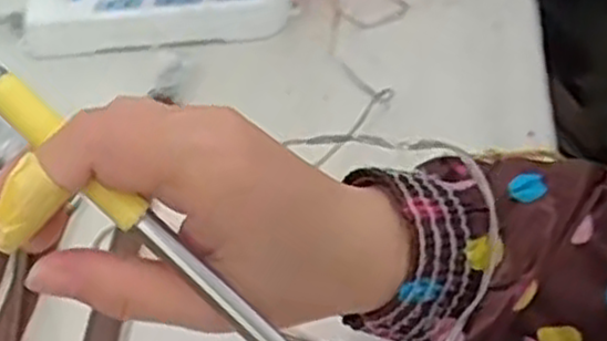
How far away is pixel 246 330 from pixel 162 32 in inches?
14.80

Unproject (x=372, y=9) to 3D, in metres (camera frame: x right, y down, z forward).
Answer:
(0.049, -0.114, 0.602)

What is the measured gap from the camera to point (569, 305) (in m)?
0.305

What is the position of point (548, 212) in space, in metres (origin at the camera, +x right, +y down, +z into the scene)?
(0.085, 0.015, 0.297)

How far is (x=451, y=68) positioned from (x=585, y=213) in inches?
9.60

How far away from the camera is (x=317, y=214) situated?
0.259 m

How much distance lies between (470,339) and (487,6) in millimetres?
373

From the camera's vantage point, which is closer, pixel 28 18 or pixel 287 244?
pixel 287 244

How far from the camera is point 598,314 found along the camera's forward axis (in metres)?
0.308

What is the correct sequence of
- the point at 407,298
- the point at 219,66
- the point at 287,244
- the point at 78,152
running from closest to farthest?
the point at 78,152 → the point at 287,244 → the point at 407,298 → the point at 219,66

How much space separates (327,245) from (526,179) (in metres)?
0.086

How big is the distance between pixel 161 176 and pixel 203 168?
0.045 feet

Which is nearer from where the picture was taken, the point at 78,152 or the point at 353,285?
the point at 78,152

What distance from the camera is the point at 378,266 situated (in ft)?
0.896

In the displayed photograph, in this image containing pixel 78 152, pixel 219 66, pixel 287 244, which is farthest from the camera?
pixel 219 66

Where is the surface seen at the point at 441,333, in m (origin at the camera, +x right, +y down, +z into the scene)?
(0.049, 0.058, 0.298)

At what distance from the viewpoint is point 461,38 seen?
22.44 inches

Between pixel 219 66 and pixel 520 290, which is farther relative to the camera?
pixel 219 66

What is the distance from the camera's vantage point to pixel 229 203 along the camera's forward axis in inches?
9.48

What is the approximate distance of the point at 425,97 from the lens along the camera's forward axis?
1.705 ft

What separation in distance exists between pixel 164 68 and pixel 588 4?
0.651 meters

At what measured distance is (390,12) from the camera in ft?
1.966

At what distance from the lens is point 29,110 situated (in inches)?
9.30
